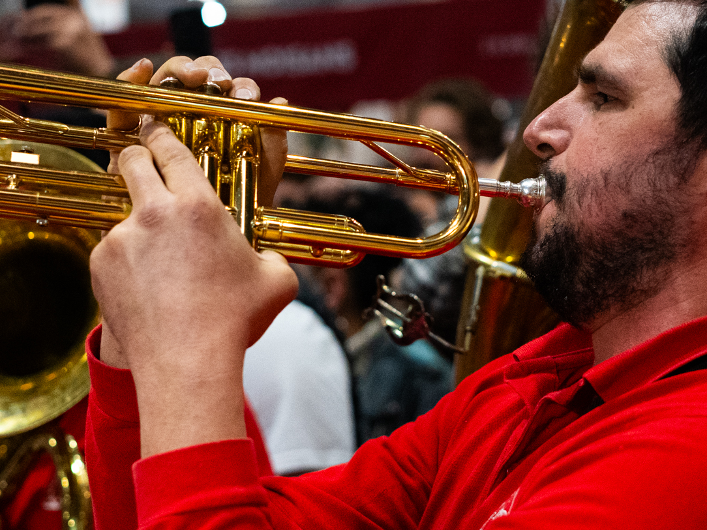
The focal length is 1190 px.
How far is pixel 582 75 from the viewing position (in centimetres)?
153

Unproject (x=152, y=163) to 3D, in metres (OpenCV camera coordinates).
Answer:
(-0.24, -0.12, 1.40)

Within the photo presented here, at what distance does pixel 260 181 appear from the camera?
1603 mm

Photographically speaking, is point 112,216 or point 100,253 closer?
point 100,253

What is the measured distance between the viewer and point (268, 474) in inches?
74.2

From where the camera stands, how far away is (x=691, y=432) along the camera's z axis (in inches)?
47.0

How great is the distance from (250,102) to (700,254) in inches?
23.4

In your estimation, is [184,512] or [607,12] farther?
[607,12]

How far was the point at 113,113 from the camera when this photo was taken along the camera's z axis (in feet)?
5.27

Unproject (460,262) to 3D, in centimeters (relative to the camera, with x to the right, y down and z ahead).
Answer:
(26, -1, 289)

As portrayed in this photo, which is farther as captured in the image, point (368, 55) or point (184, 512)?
point (368, 55)

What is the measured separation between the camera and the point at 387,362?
12.1 ft

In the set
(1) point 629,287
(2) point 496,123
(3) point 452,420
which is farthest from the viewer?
(2) point 496,123

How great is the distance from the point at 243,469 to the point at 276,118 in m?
0.51

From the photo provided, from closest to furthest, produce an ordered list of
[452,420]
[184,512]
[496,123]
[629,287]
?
[184,512], [629,287], [452,420], [496,123]

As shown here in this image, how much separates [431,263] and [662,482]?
186cm

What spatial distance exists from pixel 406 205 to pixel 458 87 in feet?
1.81

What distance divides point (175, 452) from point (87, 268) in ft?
3.20

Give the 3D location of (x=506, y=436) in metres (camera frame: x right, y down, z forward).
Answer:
(0.20, 0.22, 1.55)

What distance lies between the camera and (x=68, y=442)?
2.11 m

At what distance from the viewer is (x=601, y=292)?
1.50 meters

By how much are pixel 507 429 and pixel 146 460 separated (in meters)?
0.53

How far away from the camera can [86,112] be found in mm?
2390
